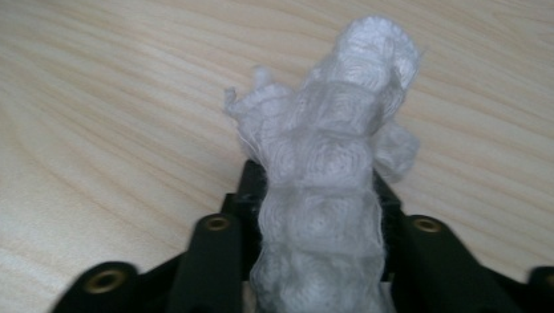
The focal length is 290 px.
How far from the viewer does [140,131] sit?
0.384 ft

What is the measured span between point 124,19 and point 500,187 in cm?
18.6

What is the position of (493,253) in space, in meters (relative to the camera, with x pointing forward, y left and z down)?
(0.114, -0.086, 0.039)

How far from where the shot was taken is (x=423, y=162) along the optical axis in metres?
0.12

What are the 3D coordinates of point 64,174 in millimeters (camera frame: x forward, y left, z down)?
(108, 80, 7)

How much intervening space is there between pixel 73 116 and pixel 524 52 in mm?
222

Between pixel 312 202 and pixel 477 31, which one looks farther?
pixel 477 31

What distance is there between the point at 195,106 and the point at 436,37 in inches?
5.07

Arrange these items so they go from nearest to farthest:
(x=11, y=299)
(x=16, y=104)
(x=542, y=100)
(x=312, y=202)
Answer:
1. (x=312, y=202)
2. (x=11, y=299)
3. (x=16, y=104)
4. (x=542, y=100)

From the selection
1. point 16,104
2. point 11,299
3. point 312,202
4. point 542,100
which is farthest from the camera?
point 542,100

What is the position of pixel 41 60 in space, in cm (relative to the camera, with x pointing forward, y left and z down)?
(12.4, 10.2, -4.2)

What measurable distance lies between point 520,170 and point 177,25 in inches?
6.72

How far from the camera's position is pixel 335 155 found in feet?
0.23

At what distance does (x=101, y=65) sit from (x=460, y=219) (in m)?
0.17

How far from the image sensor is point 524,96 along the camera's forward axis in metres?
0.14

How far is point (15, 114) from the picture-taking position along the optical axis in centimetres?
11.4

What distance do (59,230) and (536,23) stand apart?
253 mm

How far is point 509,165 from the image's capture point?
0.422ft

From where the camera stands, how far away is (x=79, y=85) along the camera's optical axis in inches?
4.77

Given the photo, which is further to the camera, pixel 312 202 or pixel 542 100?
pixel 542 100

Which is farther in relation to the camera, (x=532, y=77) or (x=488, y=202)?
(x=532, y=77)

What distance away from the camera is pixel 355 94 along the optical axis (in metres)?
0.07

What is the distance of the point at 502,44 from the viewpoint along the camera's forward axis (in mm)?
154
